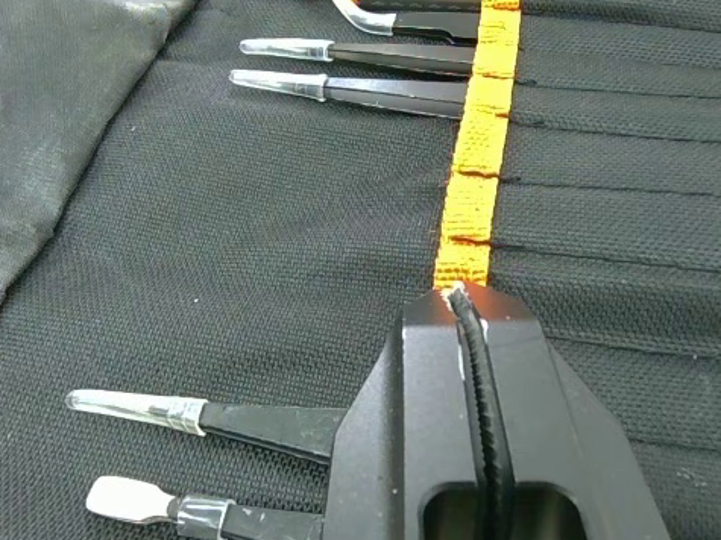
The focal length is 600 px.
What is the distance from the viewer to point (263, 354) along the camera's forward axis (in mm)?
107

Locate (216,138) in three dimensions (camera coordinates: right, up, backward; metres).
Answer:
(-0.033, 0.031, -0.140)

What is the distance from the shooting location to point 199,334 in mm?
110

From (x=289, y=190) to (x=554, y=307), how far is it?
6.1 centimetres

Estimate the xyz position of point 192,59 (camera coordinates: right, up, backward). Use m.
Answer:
(-0.045, 0.056, -0.160)

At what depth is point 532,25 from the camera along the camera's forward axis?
0.150m

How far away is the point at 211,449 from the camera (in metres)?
0.100

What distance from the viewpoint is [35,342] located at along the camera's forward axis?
114 millimetres

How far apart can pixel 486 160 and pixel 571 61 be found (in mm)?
41

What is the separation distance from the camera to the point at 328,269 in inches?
4.56

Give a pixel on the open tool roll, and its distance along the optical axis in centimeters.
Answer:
[639,207], 11.0 centimeters

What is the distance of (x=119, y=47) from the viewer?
0.520 ft

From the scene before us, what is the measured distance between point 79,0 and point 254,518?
0.469 feet

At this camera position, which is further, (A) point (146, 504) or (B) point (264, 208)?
(B) point (264, 208)

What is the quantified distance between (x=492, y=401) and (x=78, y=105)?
0.128 meters

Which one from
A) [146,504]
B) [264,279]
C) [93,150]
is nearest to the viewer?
[146,504]

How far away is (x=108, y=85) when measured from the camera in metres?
0.151

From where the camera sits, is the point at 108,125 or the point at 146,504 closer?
the point at 146,504
